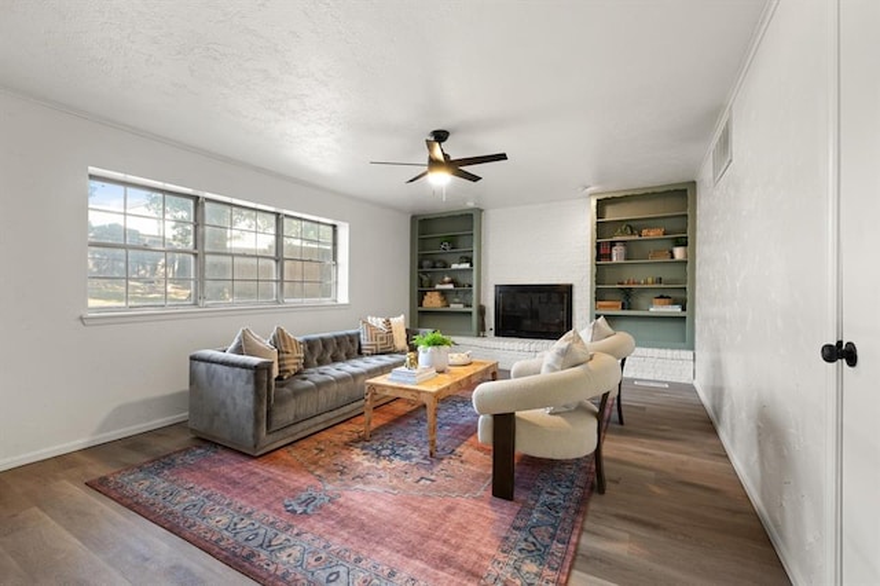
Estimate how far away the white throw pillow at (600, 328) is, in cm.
333.0
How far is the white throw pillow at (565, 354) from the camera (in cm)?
226.4
